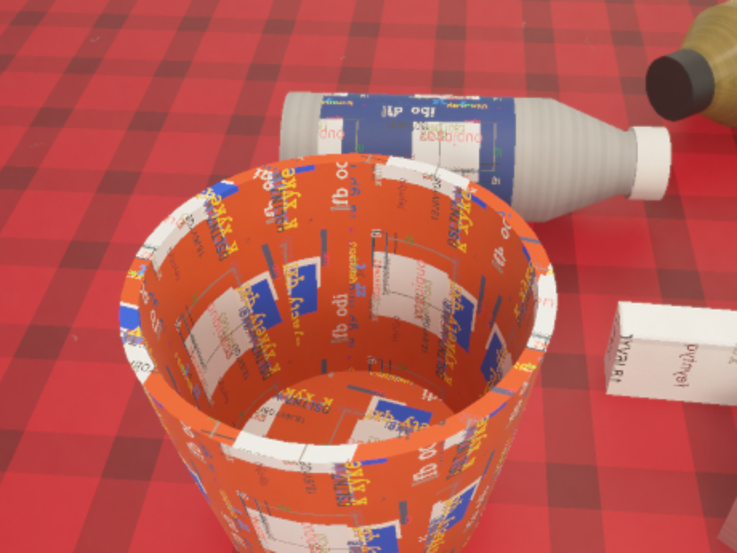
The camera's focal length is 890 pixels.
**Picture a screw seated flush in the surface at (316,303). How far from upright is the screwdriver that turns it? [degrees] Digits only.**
82

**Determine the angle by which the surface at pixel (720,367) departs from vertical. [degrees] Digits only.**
0

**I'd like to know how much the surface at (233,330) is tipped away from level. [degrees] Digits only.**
82

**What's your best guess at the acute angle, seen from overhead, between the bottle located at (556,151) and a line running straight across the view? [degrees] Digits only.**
4

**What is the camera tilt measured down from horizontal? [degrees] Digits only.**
44

